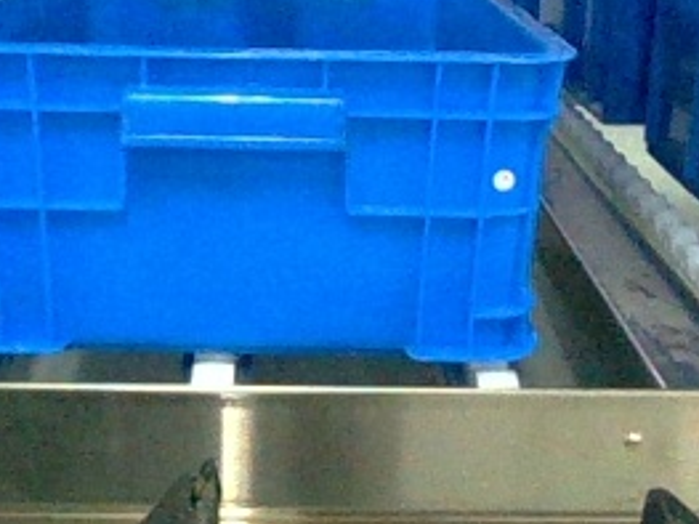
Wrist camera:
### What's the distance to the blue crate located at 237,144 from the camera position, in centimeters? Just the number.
49.6

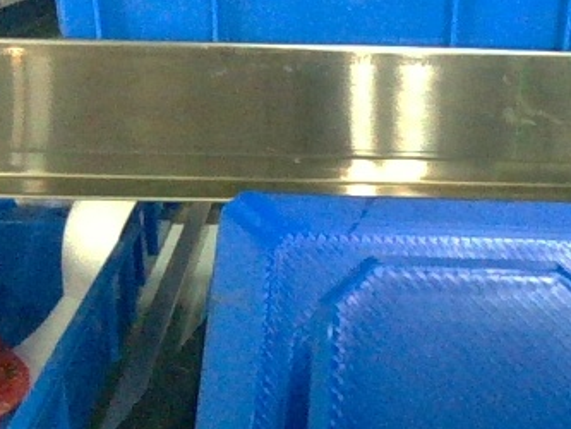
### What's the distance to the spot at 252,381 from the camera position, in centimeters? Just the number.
6.5

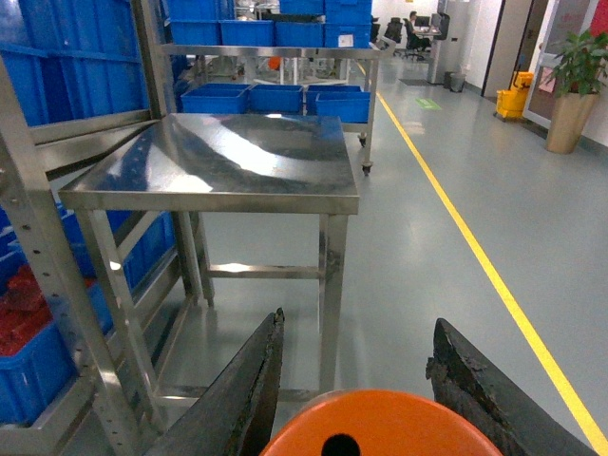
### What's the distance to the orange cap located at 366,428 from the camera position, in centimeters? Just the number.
6.3

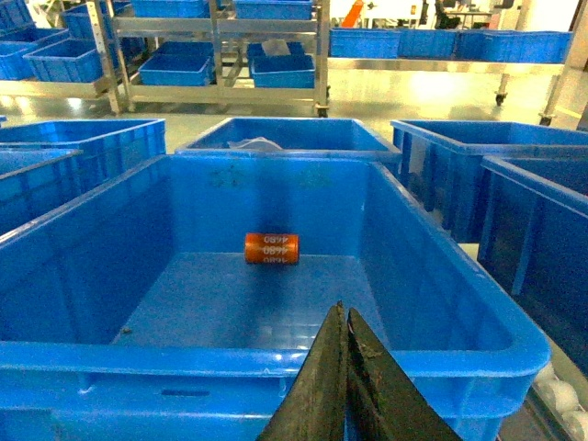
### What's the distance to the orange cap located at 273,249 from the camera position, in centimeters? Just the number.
54.4

